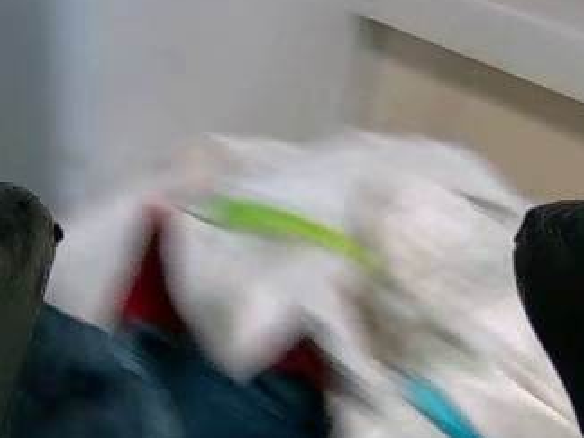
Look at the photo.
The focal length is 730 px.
Measured from the camera, the closer of the surface at (458, 186) and the surface at (282, 388) is the surface at (282, 388).
Behind the surface at (568, 285), at a greater camera distance, sits the surface at (395, 393), by 0.145 m.
Comparing the surface at (583, 132) with the surface at (38, 166), the nearer to the camera is the surface at (38, 166).
The depth at the surface at (581, 148) is 0.378 m.
A straight line from the surface at (38, 166) to the surface at (458, 186) would be 0.183 m long.
Going straight from the surface at (583, 132) to the surface at (581, 148) covers 0.009 m.
